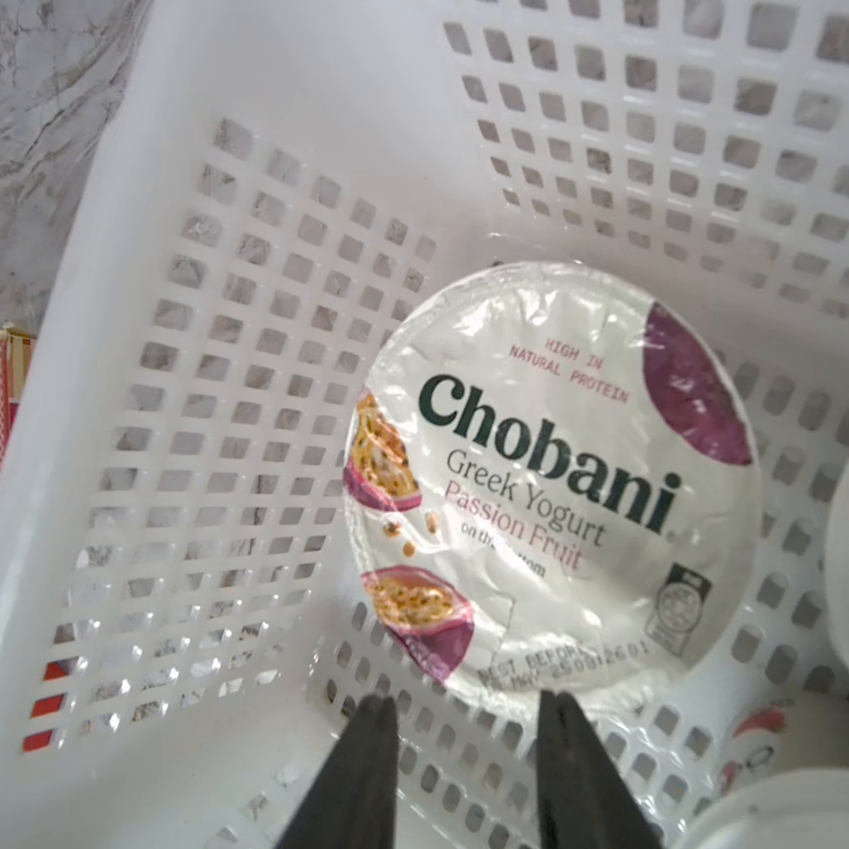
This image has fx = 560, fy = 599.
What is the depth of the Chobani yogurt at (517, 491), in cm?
12.0
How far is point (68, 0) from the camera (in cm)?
30.8
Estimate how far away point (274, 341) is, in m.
0.16
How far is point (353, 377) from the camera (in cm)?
18.1
